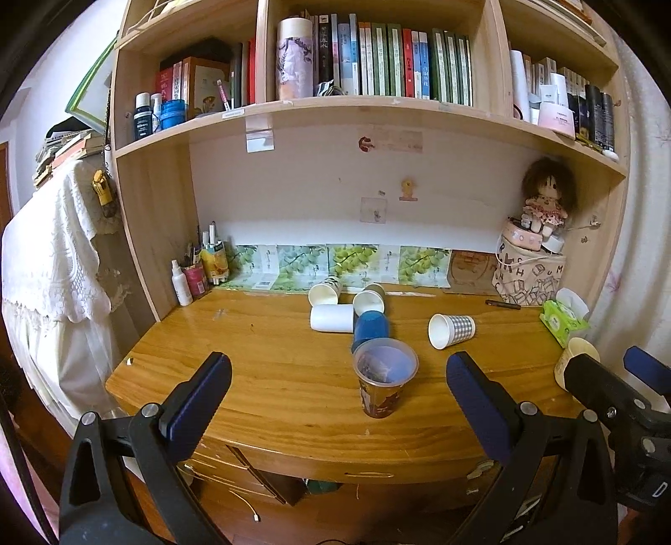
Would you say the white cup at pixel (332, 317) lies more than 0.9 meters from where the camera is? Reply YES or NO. NO.
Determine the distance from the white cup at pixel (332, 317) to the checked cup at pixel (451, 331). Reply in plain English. In the real scene, the white cup at pixel (332, 317) and the checked cup at pixel (451, 331) are separated by 24.5 centimeters, point to point.
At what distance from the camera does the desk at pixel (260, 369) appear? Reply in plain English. Seen from the camera, the desk at pixel (260, 369) lies at a depth of 46.6 centimeters.
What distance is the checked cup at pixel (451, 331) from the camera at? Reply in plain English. The checked cup at pixel (451, 331) has a depth from the camera of 46.3 centimeters.
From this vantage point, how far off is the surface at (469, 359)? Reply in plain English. The z-distance from the camera to the surface at (469, 359) is 9.7 centimeters.
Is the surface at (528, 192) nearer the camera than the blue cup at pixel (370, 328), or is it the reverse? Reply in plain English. Of the two, the surface at (528, 192) and the blue cup at pixel (370, 328), the one nearest the camera is the blue cup at pixel (370, 328).
